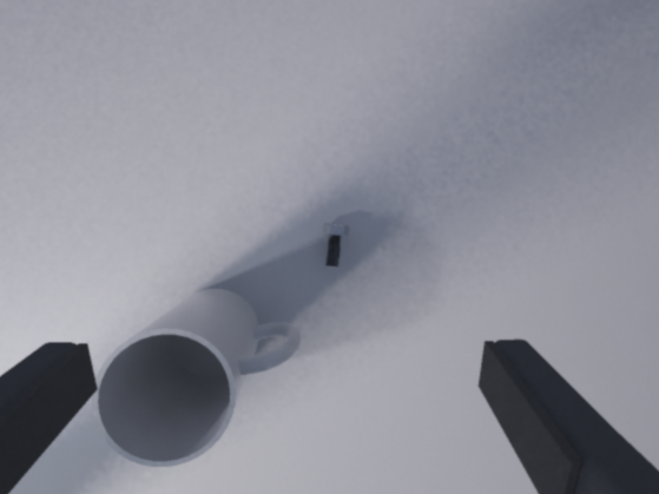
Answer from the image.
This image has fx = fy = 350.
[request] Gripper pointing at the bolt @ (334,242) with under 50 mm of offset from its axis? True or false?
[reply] True.
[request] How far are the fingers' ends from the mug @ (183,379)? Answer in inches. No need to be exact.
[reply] 9
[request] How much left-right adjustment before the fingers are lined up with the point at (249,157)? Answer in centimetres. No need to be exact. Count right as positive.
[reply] -6
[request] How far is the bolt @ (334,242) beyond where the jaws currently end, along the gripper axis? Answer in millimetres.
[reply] 188
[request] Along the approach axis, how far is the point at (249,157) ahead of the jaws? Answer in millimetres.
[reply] 215
